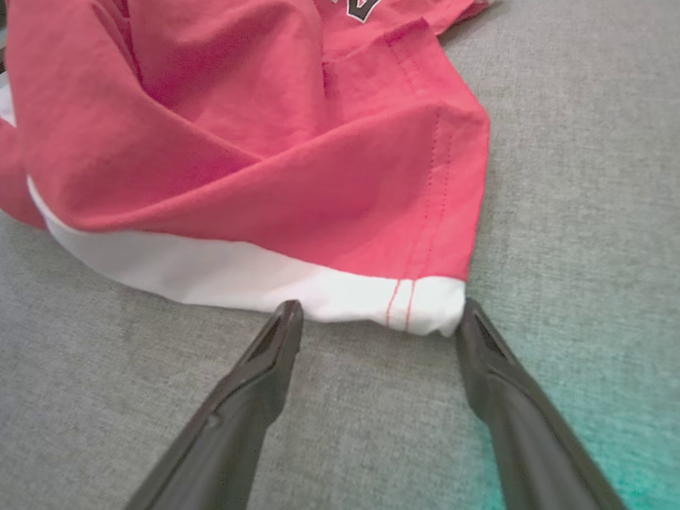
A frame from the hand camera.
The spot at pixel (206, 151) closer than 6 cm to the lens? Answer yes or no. No
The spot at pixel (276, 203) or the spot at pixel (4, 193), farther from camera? spot at pixel (4, 193)
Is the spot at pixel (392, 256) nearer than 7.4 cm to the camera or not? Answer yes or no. No
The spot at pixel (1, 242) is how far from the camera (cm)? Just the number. 18.6
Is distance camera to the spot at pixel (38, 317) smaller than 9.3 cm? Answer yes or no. No
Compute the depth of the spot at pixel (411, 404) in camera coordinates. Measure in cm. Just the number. 9.2
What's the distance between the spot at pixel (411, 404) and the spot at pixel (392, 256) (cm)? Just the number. 4.3
